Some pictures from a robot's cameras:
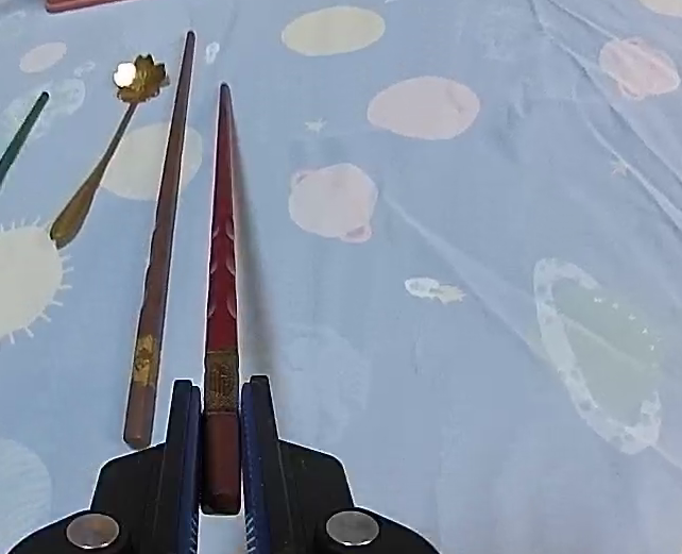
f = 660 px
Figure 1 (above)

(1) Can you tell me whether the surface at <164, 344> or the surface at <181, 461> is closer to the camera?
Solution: surface at <181, 461>
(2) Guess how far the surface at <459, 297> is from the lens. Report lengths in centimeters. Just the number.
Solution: 21.6
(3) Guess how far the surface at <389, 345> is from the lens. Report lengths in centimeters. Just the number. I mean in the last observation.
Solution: 20.8
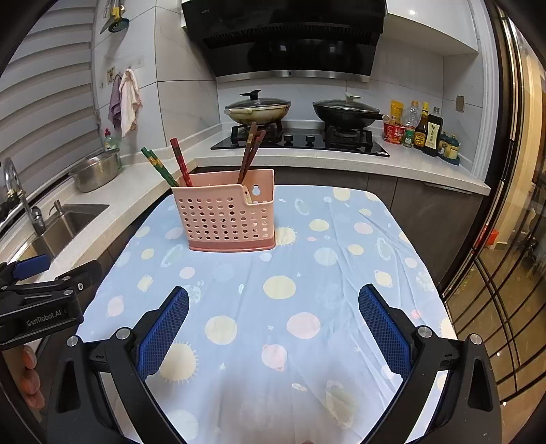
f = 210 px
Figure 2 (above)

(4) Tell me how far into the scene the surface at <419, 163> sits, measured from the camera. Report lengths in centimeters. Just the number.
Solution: 70.7
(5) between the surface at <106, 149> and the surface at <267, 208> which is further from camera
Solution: surface at <106, 149>
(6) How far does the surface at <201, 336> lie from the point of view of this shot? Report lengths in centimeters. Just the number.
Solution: 27.0
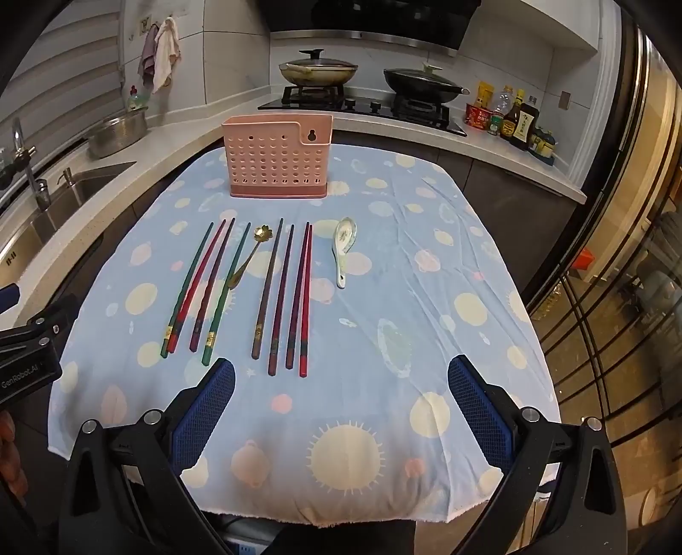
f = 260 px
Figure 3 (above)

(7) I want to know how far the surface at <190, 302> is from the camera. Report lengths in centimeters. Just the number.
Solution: 28.7
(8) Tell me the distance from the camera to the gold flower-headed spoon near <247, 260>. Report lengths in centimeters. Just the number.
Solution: 34.1
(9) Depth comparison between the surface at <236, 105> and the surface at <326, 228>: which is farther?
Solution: surface at <236, 105>
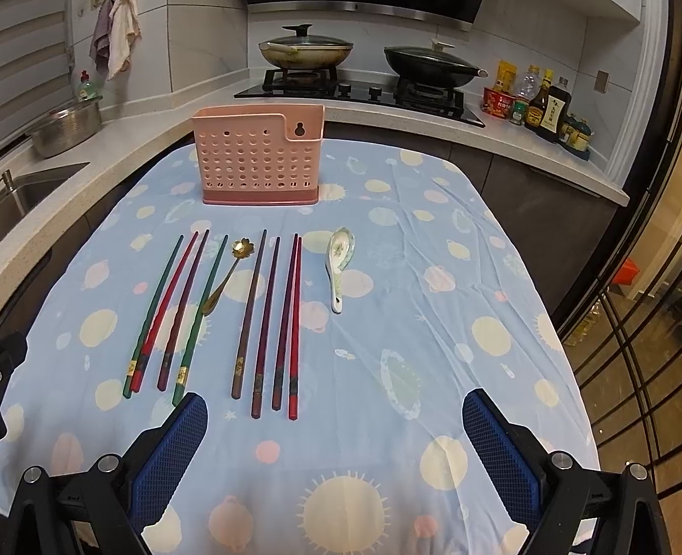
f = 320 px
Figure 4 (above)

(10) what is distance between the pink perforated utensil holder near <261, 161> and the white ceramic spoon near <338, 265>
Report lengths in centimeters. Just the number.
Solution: 19.3
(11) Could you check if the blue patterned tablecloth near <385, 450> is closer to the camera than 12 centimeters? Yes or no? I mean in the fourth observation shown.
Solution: No.
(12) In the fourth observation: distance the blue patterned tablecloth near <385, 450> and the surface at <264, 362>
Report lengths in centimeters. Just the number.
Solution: 13.2
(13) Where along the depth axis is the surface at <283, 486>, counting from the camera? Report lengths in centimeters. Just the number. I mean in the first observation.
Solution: 8.6
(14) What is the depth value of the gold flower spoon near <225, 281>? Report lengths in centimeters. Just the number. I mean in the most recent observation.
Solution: 34.3
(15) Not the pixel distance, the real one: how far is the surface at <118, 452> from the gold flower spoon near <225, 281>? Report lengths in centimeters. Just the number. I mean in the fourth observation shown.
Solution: 21.7
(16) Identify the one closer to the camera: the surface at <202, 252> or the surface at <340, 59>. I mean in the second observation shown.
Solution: surface at <202, 252>
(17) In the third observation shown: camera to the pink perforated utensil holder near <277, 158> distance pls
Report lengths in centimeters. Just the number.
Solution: 39.3
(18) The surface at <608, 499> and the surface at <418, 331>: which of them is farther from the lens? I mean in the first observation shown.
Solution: surface at <418, 331>
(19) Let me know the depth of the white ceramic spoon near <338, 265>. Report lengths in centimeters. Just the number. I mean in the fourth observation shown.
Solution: 37.3
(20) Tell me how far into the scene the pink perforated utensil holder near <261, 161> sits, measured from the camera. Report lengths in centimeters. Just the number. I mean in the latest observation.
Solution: 41.9
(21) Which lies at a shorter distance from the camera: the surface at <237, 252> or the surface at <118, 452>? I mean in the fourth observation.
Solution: surface at <118, 452>
